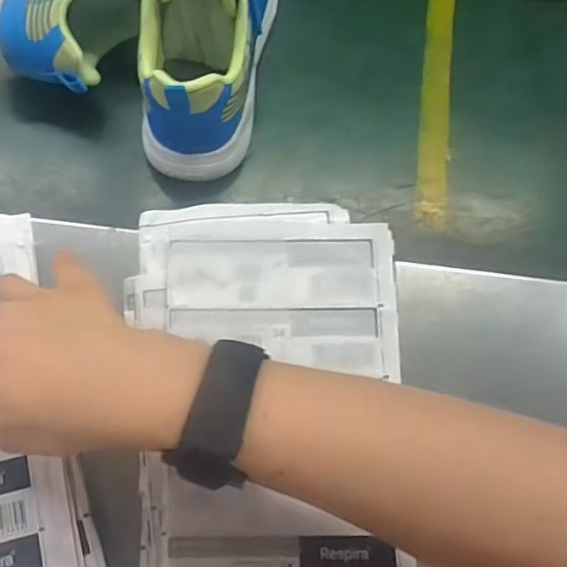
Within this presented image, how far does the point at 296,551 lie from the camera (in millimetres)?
323

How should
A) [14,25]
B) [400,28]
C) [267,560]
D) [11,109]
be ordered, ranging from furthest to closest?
[400,28]
[11,109]
[14,25]
[267,560]

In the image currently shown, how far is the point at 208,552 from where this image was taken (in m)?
0.31

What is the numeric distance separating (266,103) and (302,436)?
29.5cm

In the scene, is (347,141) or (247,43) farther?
(347,141)

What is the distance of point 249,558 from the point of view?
0.32 m

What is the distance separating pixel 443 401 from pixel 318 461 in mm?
56

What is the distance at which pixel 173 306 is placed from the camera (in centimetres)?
34.3

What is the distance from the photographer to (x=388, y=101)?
1.471ft

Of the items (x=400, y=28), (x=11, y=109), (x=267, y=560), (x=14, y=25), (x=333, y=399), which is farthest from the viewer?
(x=400, y=28)

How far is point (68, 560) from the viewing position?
11.93 inches

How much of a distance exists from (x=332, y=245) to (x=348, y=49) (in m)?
0.18

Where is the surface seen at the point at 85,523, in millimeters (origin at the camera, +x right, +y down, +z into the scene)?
(-114, 136, 311)

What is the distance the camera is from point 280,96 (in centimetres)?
44.1

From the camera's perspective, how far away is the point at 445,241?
16.81 inches

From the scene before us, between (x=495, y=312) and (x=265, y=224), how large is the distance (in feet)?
0.54

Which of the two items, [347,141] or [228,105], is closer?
[228,105]

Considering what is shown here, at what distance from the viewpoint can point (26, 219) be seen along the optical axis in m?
0.37

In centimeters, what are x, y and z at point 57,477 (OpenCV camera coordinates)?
(-13.2, 11.2, 31.4)

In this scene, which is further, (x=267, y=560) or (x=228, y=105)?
(x=228, y=105)

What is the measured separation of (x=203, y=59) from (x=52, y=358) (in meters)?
0.26

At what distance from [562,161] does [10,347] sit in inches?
15.25

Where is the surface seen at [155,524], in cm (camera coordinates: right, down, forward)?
(-7.5, 13.8, 31.9)
